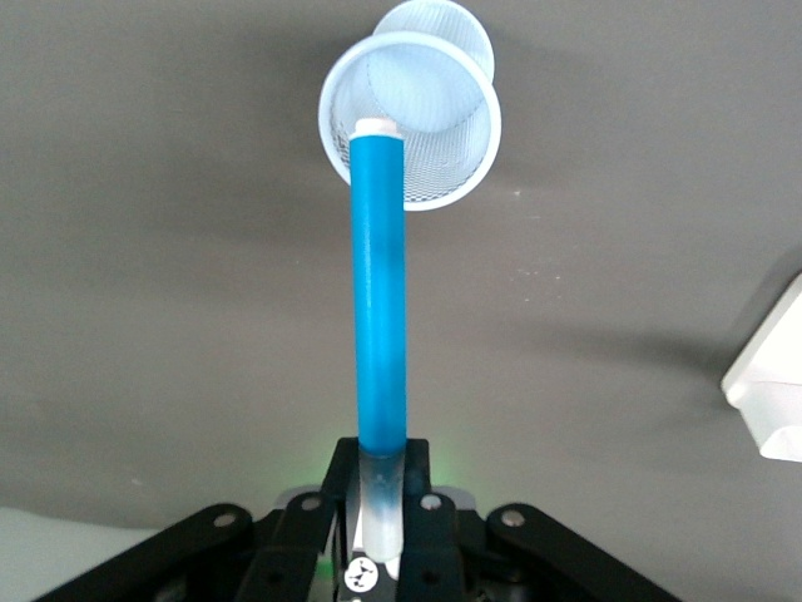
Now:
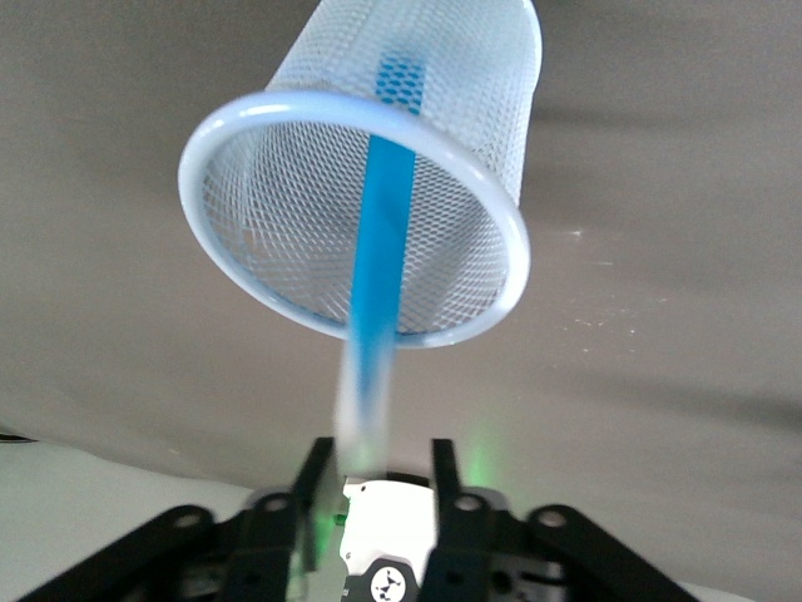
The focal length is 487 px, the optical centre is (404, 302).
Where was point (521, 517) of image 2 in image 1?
[483, 516]
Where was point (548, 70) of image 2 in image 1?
[497, 78]
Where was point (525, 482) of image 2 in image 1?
[482, 466]
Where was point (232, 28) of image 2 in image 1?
[309, 46]
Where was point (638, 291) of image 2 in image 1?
[558, 240]
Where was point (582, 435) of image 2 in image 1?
[527, 396]
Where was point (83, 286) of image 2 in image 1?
[116, 266]
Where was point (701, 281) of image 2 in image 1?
[597, 229]
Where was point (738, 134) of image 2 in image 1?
[603, 120]
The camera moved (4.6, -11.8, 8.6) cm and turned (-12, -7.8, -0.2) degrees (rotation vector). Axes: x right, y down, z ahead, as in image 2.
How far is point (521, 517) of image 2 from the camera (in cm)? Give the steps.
Same point in image 1: (483, 516)
Lens distortion: small
Corrected for the turn = (483, 516) rotated by (12, 7.8, 0.2) degrees = (545, 408)
Shift in y = 408 − 517 = -109 px
Pixels from centre = 408 − 302 = 106 px
Depth = (focal length × move down − pixels from centre × move ahead) ÷ shift = (487 × (-11.8) − 106 × 8.6) ÷ (-109) = (-5746.6 − 911.6) ÷ (-109) = -6658.2 ÷ (-109) = 61.1 cm
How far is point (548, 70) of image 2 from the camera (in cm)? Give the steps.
Same point in image 1: (497, 78)
Lens distortion: small
Corrected for the turn = (497, 78) rotated by (12, 7.8, 0.2) degrees = (587, -73)
Shift in y = -73 − 70 = -143 px
Pixels from centre = -73 − 302 = -375 px
Depth = (focal length × move down − pixels from centre × move ahead) ÷ shift = (487 × (-11.8) − (-375) × 8.6) ÷ (-143) = (-5746.6 − (-3225)) ÷ (-143) = -2521.6 ÷ (-143) = 17.6 cm
